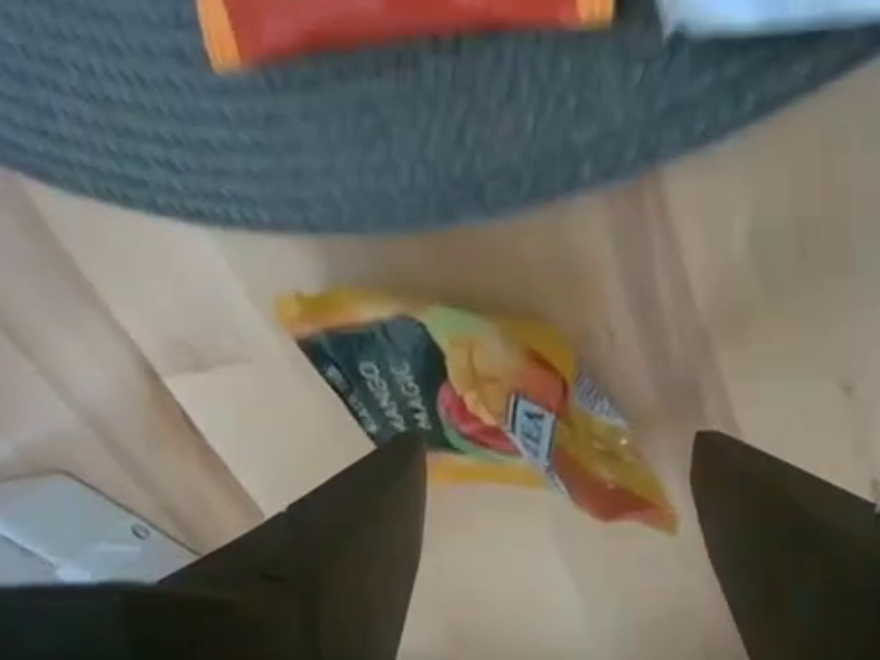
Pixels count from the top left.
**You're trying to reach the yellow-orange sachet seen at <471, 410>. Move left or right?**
I'd say left.

